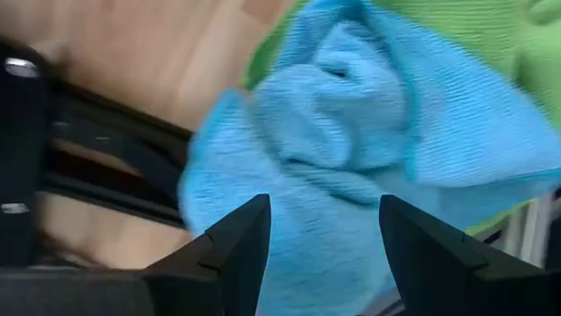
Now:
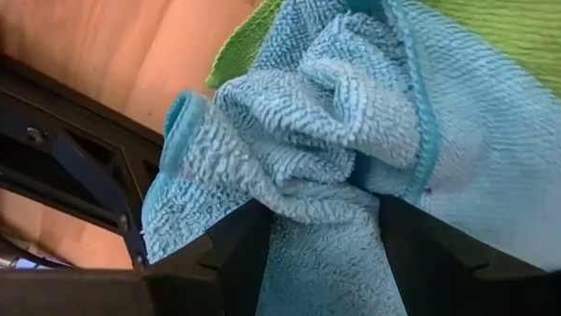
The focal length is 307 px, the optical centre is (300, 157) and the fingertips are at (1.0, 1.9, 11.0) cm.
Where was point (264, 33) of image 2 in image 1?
[279, 42]
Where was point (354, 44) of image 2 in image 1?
[352, 41]
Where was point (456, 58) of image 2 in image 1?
[416, 44]
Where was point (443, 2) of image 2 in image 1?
[402, 9]
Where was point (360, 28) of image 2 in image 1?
[353, 31]
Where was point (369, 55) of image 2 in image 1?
[362, 47]
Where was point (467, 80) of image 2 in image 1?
[426, 57]
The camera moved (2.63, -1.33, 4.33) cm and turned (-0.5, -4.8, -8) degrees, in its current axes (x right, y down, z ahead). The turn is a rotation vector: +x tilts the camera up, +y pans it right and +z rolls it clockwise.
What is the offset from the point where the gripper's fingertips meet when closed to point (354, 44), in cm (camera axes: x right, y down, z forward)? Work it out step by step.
Same point in image 1: (352, 41)
Lens distortion: small
With the camera's turn undone = (352, 41) rotated by (0.5, 4.8, 8) degrees = (395, 46)
Parallax in x = 395 - 354 = 41 px
Pixels from centre = 395 - 300 = 95 px
Depth = (focal length · move right - pixels from centre · move ahead) / parallax = (307 · 2.63 - 95 · 4.33) / 41 = (807.41 - 411.35) / 41 = 396.06 / 41 = 9.7 cm
Right of the camera = (x - centre x) · depth / focal length = (354 - 300) · 9.7 / 307 = 1.7 cm
Down from the camera = (y - centre y) · depth / focal length = (44 - 157) · 9.7 / 307 = -3.6 cm
Offset = (right, down, depth) - fingertips = (1.7, -3.6, 9.7) - (1.0, 1.9, 11.0) = (0.7, -5.5, -1.3) cm
Would the fingertips close on that exact spot? no
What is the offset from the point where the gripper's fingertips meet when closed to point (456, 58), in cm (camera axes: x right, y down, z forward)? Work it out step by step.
Same point in image 1: (416, 44)
Lens distortion: small, but the parallax is too slight for a reliable depth
Depth ≈ 9.6 cm
Right of the camera = (x - centre x) · depth / focal length = (456 - 300) · 9.6 / 307 = 4.9 cm
Down from the camera = (y - centre y) · depth / focal length = (58 - 157) · 9.6 / 307 = -3.1 cm
Offset = (right, down, depth) - fingertips = (4.9, -3.1, 9.6) - (1.0, 1.9, 11.0) = (3.9, -5.0, -1.4) cm
Would the fingertips close on that exact spot? no
